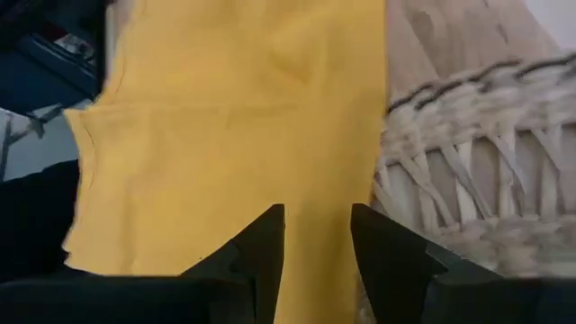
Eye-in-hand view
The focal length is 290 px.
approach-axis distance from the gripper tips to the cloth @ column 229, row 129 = 75 millimeters
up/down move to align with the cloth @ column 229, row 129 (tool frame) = up 14 millimeters
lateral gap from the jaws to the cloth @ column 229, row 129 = left 47 millimeters
